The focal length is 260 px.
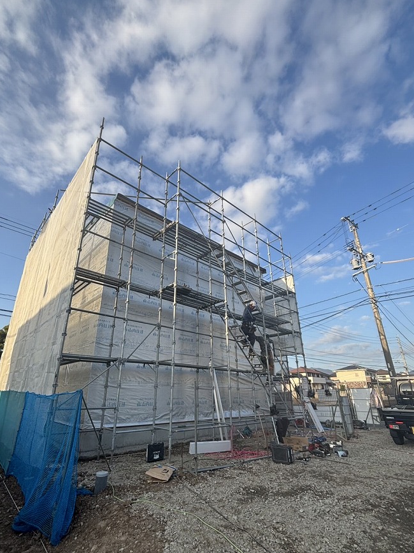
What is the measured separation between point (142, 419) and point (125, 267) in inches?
214

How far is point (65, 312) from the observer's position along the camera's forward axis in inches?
282

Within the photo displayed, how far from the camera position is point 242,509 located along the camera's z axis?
13.1 ft

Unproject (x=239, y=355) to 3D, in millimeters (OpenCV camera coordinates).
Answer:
(1556, 3972, 12977)

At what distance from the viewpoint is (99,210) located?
9.41m

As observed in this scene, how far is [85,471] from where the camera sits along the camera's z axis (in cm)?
587

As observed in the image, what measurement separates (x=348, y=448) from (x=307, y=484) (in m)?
4.19

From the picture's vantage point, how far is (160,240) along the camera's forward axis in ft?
38.2

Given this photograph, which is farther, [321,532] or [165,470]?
[165,470]

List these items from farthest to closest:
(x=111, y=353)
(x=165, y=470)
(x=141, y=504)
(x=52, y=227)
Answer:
(x=52, y=227) → (x=111, y=353) → (x=165, y=470) → (x=141, y=504)

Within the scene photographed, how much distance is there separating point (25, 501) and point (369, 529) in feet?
19.1

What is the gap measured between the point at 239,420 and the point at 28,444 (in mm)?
7282

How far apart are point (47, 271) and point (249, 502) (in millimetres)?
11194

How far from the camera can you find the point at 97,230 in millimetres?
11041

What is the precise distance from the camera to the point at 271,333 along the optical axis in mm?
16182

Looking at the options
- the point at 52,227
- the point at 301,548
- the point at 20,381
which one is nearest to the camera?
the point at 301,548

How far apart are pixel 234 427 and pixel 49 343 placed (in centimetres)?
741

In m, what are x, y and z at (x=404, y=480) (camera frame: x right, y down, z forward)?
(4.09, 4.27, 5.43)

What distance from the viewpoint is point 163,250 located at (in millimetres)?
10107

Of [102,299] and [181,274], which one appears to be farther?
[181,274]

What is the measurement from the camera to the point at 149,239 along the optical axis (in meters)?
11.4

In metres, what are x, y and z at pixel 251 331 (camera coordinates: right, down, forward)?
(1.84, 2.33, 11.02)

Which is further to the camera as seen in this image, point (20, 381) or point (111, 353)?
point (20, 381)
